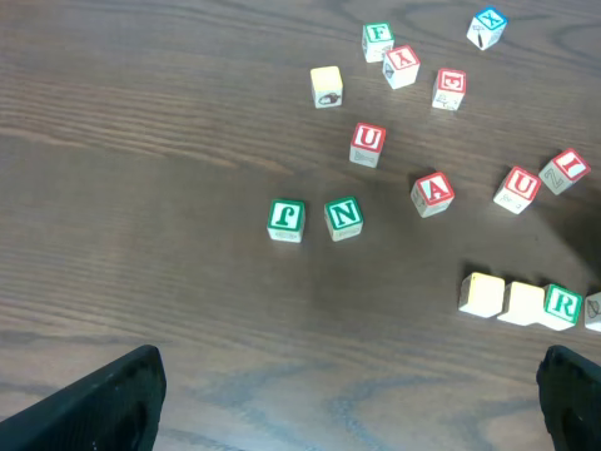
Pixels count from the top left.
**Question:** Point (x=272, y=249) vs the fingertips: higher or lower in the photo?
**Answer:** Higher.

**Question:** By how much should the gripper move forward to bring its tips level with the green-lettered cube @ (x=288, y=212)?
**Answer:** 10.7 in.

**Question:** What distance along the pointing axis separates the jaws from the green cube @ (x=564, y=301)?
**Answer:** 8.7 in.

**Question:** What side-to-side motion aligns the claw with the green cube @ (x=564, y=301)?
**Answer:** Right 7.5 in.

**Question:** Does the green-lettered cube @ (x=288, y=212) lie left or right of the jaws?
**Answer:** Left.

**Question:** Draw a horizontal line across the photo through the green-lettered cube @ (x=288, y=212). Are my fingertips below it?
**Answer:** Yes.

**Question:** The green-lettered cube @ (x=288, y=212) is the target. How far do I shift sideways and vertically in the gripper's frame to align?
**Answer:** Left 2.2 in, then down 3.2 in.

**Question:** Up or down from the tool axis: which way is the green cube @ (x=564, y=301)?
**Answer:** Down.

